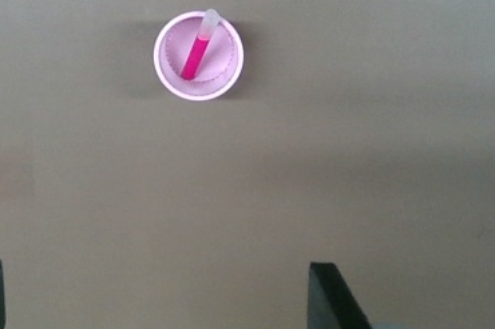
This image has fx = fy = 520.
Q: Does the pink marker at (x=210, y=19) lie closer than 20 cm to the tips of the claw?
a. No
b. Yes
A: a
